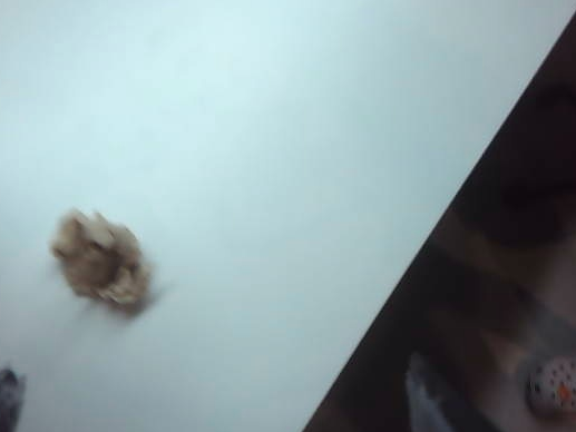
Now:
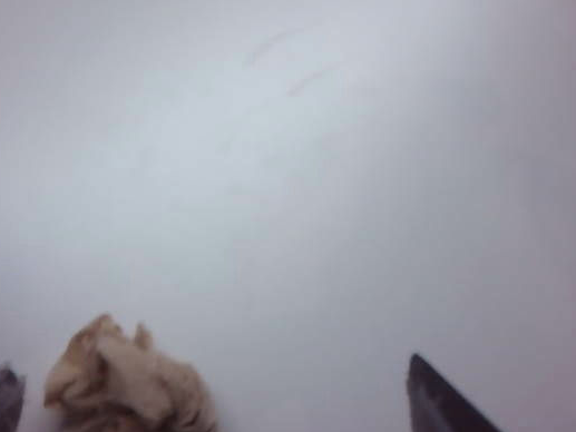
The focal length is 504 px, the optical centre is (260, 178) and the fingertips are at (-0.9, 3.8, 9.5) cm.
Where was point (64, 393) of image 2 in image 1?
[59, 246]
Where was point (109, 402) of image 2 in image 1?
[84, 241]
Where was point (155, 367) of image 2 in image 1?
[104, 224]
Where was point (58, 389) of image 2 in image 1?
[56, 244]
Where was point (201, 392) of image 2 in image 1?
[130, 236]
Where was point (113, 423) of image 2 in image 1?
[87, 253]
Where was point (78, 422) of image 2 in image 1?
[69, 260]
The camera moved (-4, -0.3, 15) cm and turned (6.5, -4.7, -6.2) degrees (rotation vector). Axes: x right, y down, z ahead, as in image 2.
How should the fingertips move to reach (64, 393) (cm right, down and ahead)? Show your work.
Same point in image 1: (59, 246)
Lens distortion: small
Corrected for the turn = (59, 246) rotated by (-6.5, 4.7, 6.2) degrees = (93, 282)
Shift in y = 282 - 393 = -111 px
Pixels from centre = 282 - 178 = 104 px
Depth = (focal length * move down - pixels from centre * move ahead) / shift = (504 * (-0.3) - 104 * 15) / (-111) = (-151.2 - 1560) / (-111) = -1711.2 / (-111) = 15.4 cm
Right of the camera = (x - centre x) * depth / focal length = (64 - 260) * 15.4 / 504 = -6.0 cm
Down from the camera = (y - centre y) * depth / focal length = (393 - 178) * 15.4 / 504 = 6.6 cm
From the fingertips = (right, down, depth) - fingertips = (-6.0, 6.6, 15.4) - (-0.9, 3.8, 9.5) = (-5.1, 2.8, 5.9) cm
Between the fingers? no
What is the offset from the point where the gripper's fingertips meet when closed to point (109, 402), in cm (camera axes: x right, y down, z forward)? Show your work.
Same point in image 1: (84, 241)
Lens distortion: small
Corrected for the turn = (84, 241) rotated by (-6.5, 4.7, 6.2) degrees = (118, 280)
Shift in y = 280 - 402 = -122 px
Pixels from centre = 280 - 178 = 102 px
Depth = (focal length * move down - pixels from centre * move ahead) / shift = (504 * (-0.3) - 102 * 15) / (-122) = (-151.2 - 1530) / (-122) = -1681.2 / (-122) = 13.8 cm
Right of the camera = (x - centre x) * depth / focal length = (109 - 260) * 13.8 / 504 = -4.1 cm
Down from the camera = (y - centre y) * depth / focal length = (402 - 178) * 13.8 / 504 = 6.1 cm
From the fingertips = (right, down, depth) - fingertips = (-4.1, 6.1, 13.8) - (-0.9, 3.8, 9.5) = (-3.2, 2.3, 4.3) cm
Between the fingers? no
